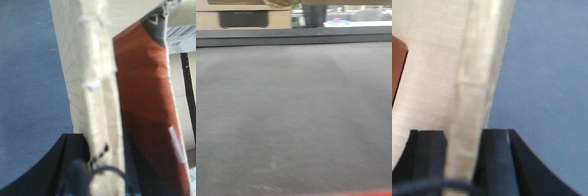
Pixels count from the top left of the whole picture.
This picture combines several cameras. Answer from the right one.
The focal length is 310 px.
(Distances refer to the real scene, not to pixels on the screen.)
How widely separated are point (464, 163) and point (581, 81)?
530 millimetres

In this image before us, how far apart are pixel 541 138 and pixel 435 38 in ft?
1.106

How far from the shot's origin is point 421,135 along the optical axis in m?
0.108

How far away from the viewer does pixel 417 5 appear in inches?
10.08

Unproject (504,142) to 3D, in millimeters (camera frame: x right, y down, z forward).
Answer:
(4, 14, 104)

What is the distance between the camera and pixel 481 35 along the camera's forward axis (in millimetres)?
83

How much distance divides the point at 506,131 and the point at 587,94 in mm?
501

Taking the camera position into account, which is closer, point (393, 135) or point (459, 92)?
point (459, 92)

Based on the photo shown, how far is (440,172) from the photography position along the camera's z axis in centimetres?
9.3

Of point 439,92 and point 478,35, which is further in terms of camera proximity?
point 439,92

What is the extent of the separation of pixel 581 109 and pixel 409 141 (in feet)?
1.646

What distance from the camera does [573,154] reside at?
547 mm

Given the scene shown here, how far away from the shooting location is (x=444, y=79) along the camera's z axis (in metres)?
0.257

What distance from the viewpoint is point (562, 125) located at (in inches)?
22.05

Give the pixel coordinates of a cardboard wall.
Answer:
(493, 19)

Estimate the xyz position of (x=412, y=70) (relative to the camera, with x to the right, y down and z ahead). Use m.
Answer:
(-0.063, -0.023, 0.253)

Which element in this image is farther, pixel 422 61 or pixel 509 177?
pixel 422 61

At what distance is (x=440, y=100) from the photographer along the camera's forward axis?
25.6 centimetres
